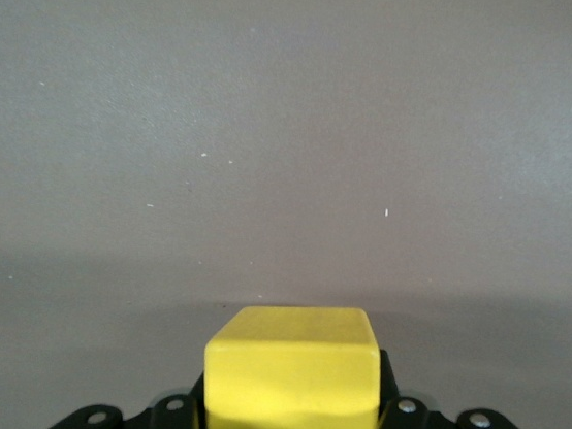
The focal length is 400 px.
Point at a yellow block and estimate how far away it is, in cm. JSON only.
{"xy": [292, 371], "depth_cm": 10.8}
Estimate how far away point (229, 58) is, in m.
0.185
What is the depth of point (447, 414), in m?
0.196
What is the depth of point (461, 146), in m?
0.190
